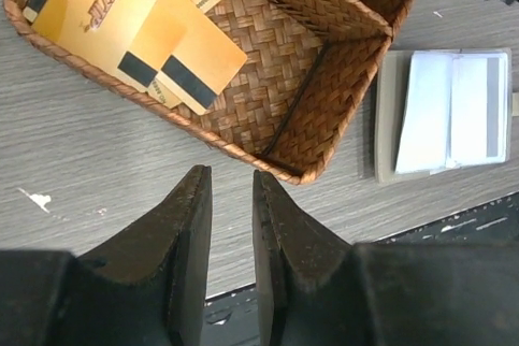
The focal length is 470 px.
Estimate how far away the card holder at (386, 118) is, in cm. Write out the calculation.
Real size ≈ 9.8 cm
Edges: (463, 50), (466, 166)
Size in the image = √((466 - 463)² + (166 - 50)²) = 116 px
Depth = focal length · real size / size in the image = 470 · 9.8 / 116 = 39.7 cm
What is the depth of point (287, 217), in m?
0.10
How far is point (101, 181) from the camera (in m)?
0.30
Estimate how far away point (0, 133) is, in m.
0.28
